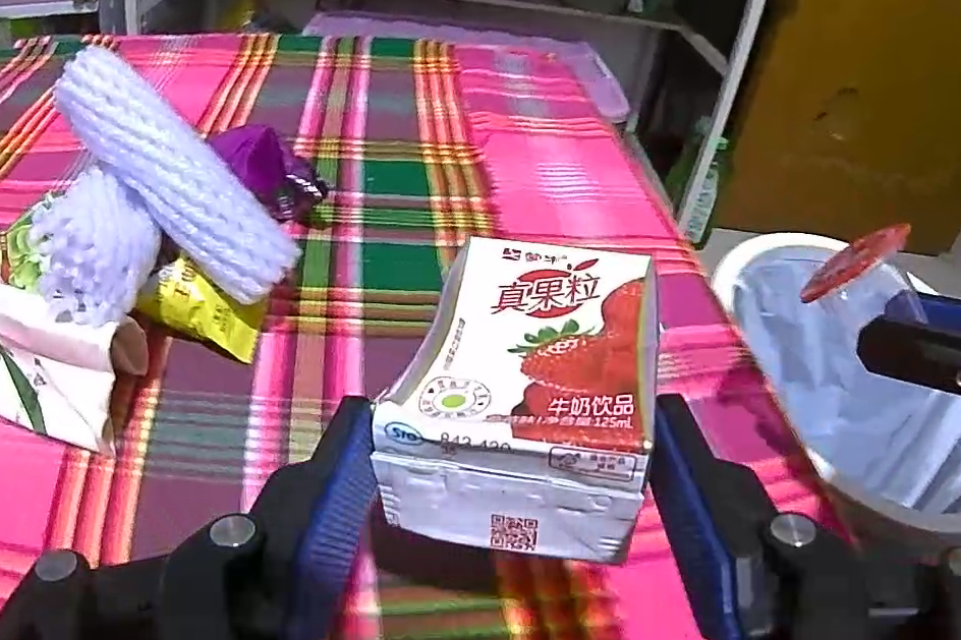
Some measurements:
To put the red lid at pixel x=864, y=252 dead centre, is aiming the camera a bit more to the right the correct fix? Yes
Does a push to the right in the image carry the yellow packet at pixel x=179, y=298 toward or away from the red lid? Toward
